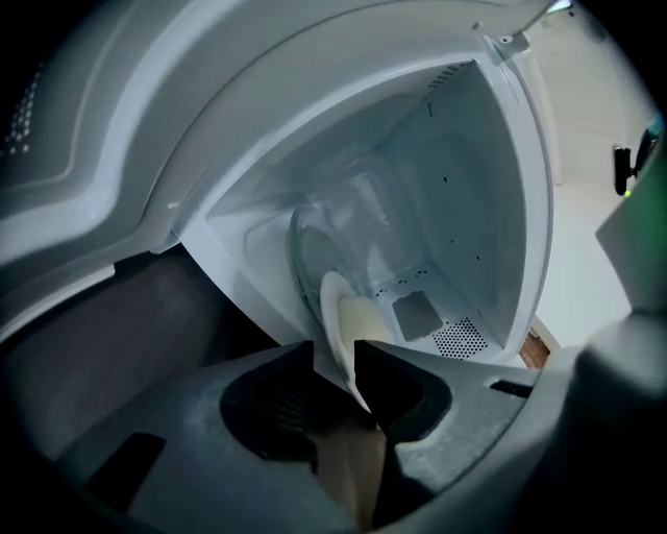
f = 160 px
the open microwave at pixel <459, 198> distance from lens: 0.154 m
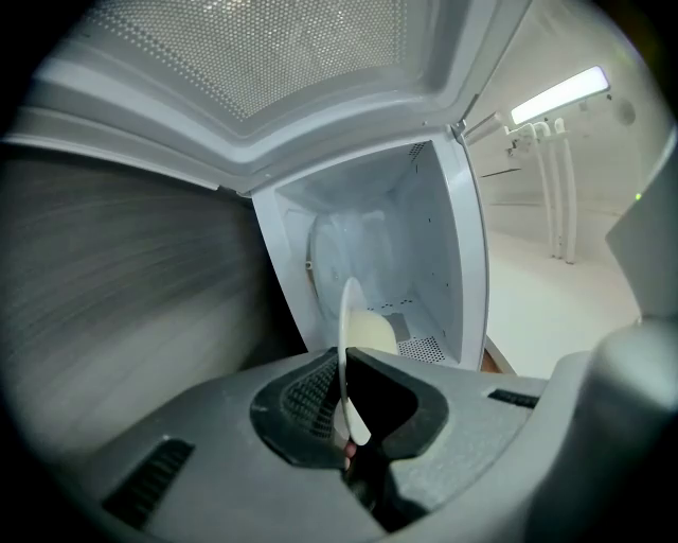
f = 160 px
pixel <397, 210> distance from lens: 0.371 m
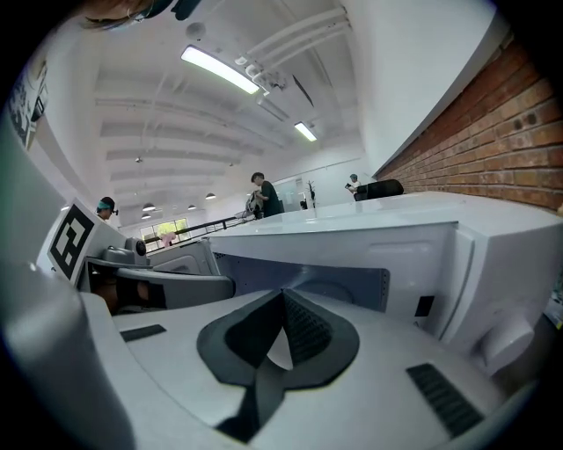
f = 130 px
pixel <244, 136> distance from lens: 3.616 m
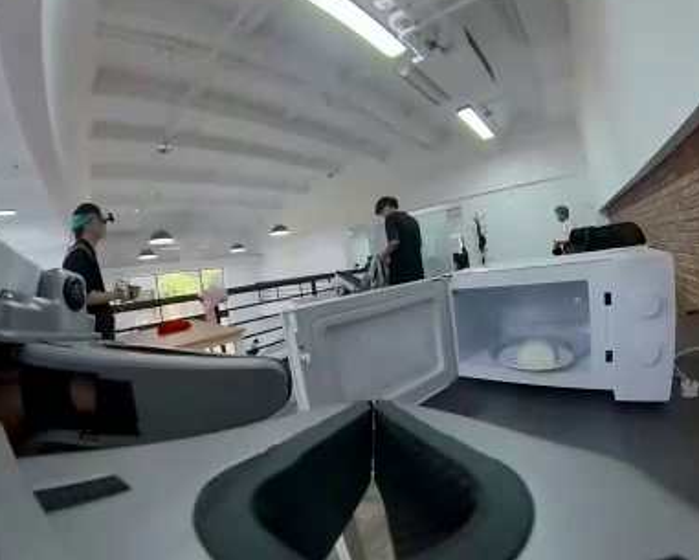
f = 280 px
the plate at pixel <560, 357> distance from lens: 0.458 m
